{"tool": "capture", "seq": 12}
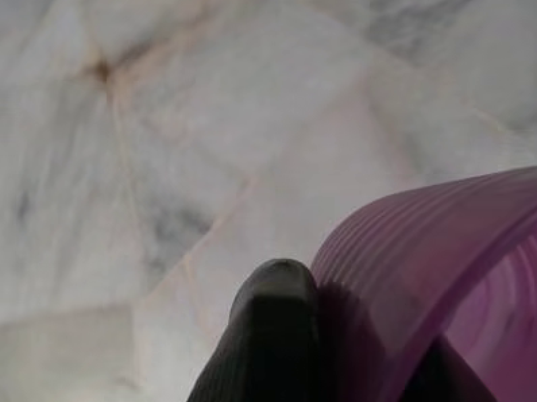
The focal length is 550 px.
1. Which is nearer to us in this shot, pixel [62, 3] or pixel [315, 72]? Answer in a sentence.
The nearer one is pixel [315, 72].
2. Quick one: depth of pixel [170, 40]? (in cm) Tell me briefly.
78 centimeters from the camera.
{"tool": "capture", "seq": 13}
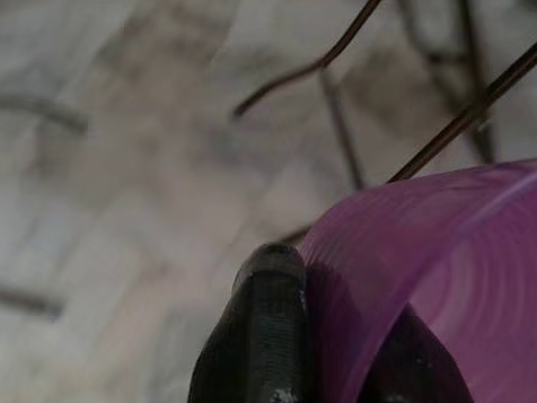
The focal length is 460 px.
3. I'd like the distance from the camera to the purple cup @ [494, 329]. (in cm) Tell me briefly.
Somewhere near 13 centimeters.
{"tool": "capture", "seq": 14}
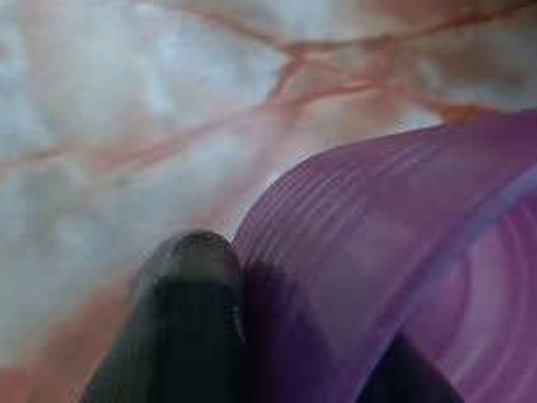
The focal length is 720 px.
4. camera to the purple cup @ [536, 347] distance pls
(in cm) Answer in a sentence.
Its depth is about 13 centimeters.
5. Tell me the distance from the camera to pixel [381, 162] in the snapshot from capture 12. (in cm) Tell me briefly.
68 centimeters, roughly.
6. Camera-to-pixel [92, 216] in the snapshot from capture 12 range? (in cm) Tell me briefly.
About 76 centimeters from the camera.
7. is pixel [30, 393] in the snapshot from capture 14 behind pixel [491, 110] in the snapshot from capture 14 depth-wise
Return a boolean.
false
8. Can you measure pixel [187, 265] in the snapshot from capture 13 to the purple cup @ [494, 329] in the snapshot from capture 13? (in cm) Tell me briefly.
Just about 78 centimeters.
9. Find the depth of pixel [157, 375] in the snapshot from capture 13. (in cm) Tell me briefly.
Roughly 77 centimeters.
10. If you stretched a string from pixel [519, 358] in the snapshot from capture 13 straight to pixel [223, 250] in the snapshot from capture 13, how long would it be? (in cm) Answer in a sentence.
The distance is about 78 centimeters.
